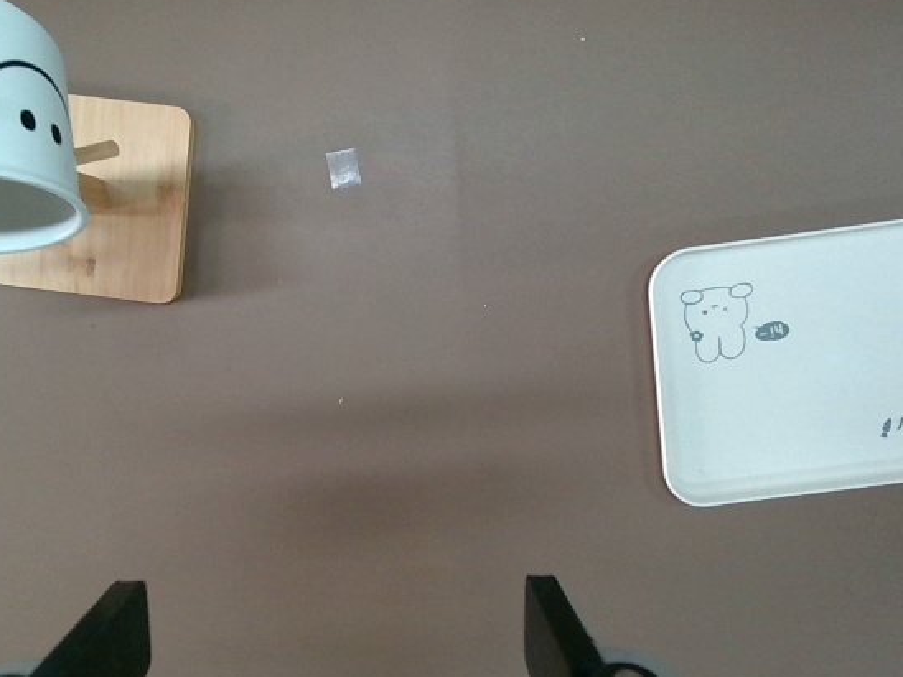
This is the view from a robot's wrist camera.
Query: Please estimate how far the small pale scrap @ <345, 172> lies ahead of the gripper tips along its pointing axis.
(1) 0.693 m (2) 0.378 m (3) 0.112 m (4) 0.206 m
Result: 2
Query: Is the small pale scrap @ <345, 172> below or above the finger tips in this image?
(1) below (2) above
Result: 2
